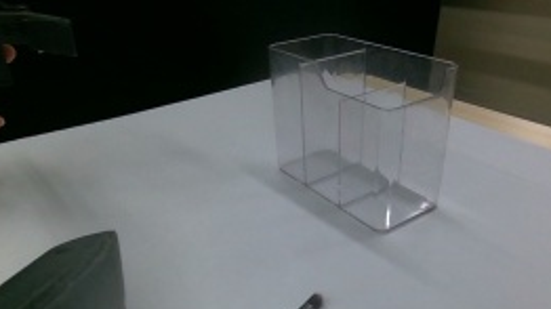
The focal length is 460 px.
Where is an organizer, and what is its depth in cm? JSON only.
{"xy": [369, 127], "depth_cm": 26.6}
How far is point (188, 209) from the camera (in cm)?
33.4
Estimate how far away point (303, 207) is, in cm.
33.0
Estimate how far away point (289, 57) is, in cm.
30.8
